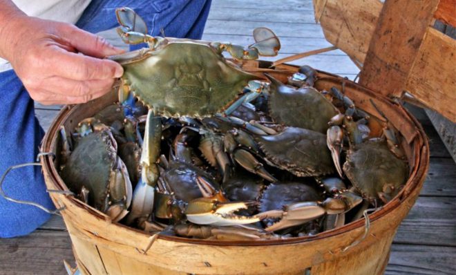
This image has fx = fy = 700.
Query: The crab leg near column 147, row 169 and the crab shell near column 182, row 78: distance?
(A) 13.5 inches (B) 4.5 inches (C) 23.4 inches (D) 7.8 inches
Result: B
Query: Range to the crab shell near column 182, row 78?
(A) 63.2 inches (B) 137.6 inches (C) 29.0 inches
Result: C
Query: How far away from the viewer does the crab leg near column 147, row 169 sit?
(A) 45.5 inches (B) 30.6 inches (C) 67.6 inches (D) 100.5 inches
Result: B
